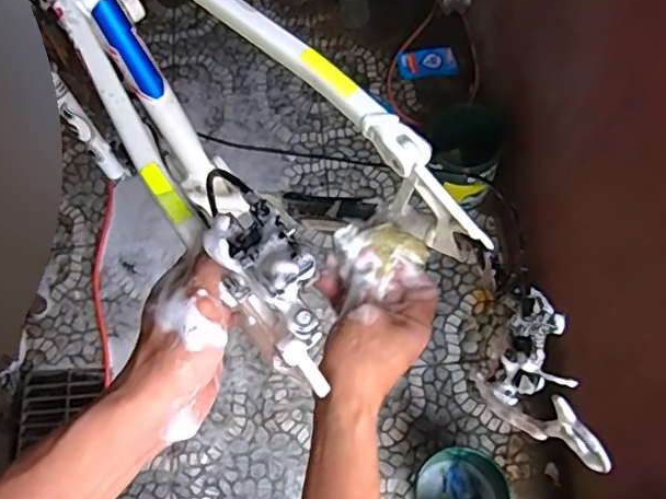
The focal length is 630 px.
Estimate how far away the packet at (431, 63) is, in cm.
167.6
